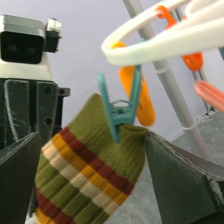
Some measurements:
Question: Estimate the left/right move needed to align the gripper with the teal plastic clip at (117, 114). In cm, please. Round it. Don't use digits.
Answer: Right: two centimetres.

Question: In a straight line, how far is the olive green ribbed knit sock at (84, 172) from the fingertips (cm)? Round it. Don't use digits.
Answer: Three centimetres.

